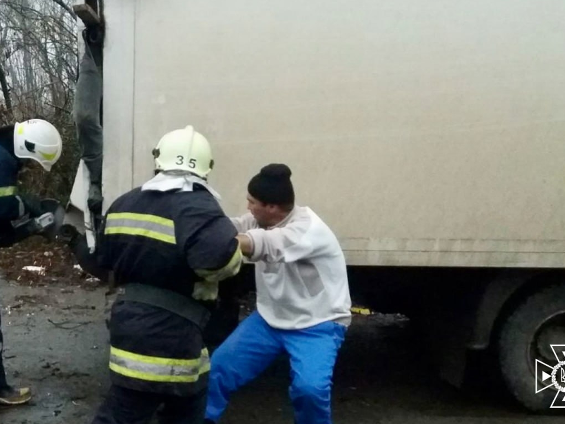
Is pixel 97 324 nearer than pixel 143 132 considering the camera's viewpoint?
No

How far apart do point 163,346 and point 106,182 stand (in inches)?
43.3

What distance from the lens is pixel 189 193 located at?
2.77 metres

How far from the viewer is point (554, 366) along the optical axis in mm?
4231

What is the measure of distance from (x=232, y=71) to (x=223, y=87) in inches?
3.5

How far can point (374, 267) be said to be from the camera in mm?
3910

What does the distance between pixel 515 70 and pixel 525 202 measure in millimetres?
670

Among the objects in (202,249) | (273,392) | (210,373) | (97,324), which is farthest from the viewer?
(97,324)

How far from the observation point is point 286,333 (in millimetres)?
3522

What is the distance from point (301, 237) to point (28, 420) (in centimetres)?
190

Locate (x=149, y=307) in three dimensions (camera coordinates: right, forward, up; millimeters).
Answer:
(-496, 2758, -358)

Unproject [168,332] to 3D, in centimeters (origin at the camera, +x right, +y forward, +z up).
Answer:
(-43, 276, -45)

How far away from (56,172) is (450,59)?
5.61 meters

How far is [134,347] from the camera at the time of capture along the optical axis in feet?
9.03

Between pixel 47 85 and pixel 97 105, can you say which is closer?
pixel 97 105

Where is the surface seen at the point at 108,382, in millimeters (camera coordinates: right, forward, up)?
(-1080, 4595, -1057)

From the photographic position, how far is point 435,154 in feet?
12.1

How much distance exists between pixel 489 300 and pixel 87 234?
2186 mm

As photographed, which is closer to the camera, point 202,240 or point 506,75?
point 202,240

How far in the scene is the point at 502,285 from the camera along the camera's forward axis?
403cm

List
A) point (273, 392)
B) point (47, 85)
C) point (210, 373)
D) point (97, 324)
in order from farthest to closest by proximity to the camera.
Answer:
point (47, 85), point (97, 324), point (273, 392), point (210, 373)

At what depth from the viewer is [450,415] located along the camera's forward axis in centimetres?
435

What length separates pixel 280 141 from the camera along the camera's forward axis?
11.8ft
